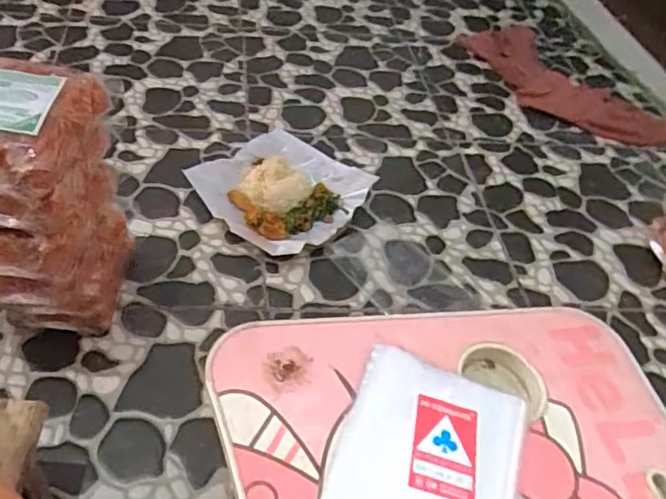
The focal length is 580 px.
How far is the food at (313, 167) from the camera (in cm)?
97.8
